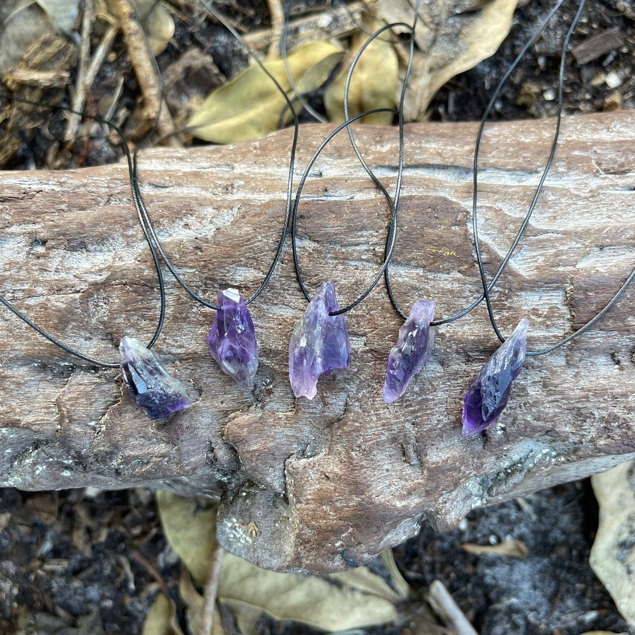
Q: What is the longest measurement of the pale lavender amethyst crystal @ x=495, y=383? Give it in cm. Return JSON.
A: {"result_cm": 3.9}
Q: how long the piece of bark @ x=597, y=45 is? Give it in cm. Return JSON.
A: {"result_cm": 2.0}
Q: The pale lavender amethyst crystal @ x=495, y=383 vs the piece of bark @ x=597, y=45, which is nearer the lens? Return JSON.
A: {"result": "pale lavender amethyst crystal"}
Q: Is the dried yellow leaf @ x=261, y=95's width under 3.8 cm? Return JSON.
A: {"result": true}
